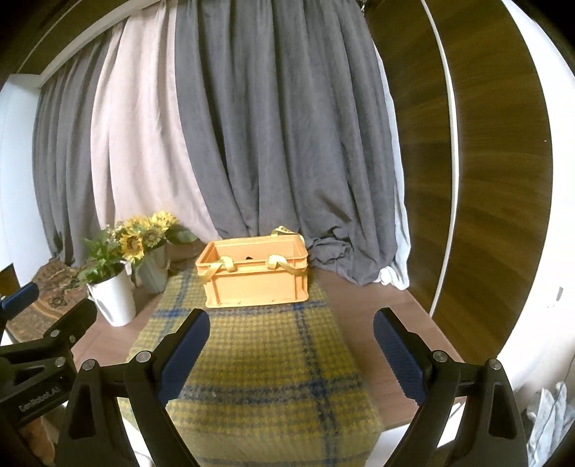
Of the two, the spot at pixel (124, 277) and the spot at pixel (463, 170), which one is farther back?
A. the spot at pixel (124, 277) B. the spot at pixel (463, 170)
A.
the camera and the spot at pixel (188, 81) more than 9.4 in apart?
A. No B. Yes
B.
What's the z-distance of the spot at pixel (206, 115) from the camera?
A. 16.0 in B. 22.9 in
B.
